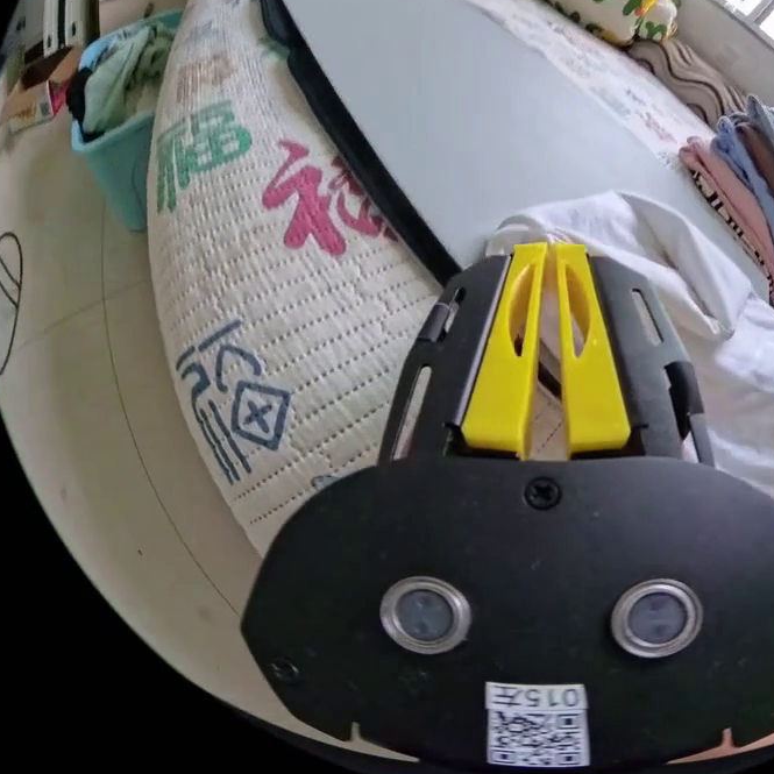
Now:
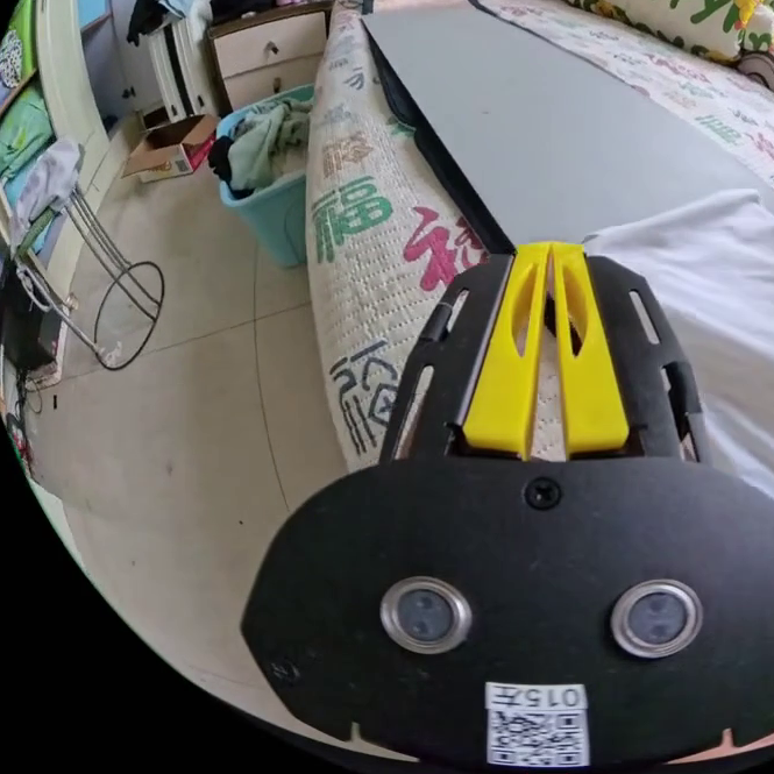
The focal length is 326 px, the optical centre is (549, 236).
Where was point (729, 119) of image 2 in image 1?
[620, 95]
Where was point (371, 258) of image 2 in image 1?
[221, 205]
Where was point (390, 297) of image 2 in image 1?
[244, 257]
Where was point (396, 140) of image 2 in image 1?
[266, 62]
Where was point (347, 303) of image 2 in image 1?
[190, 267]
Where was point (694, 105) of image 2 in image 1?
[588, 76]
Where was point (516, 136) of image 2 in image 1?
[407, 72]
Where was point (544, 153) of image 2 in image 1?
[438, 93]
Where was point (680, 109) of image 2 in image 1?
[576, 77]
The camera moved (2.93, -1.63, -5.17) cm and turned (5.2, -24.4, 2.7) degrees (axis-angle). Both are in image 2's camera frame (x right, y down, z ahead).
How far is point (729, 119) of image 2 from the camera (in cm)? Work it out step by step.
Match in image 1: (620, 95)
Lens distortion: too large to triangulate
Depth by eye ≈ 75.0 cm
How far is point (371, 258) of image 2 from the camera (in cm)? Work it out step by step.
Match in image 1: (221, 205)
Lens distortion: too large to triangulate
Depth by eye ≈ 29.2 cm
